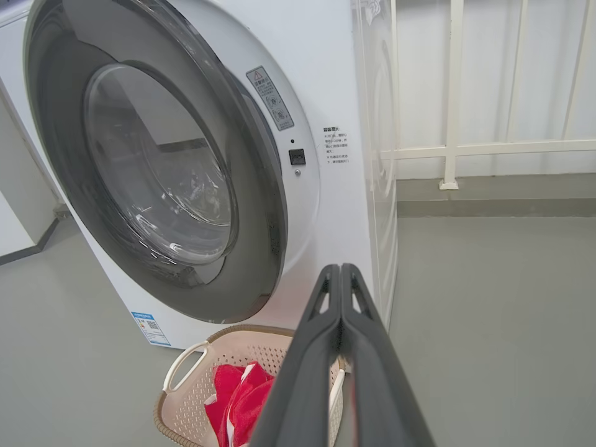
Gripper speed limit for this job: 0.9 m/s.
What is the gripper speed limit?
The gripper speed limit is 0.9 m/s.
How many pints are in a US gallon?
8 pints
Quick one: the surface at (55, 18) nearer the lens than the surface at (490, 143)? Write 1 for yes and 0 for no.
1
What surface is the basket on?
A smooth grey floor
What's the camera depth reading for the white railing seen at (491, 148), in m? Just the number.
1.189
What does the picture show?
A gripper points toward a basket holding red cloth, in front of a white front-loading washing machine with a dark round door.
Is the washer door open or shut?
The washer door is open.
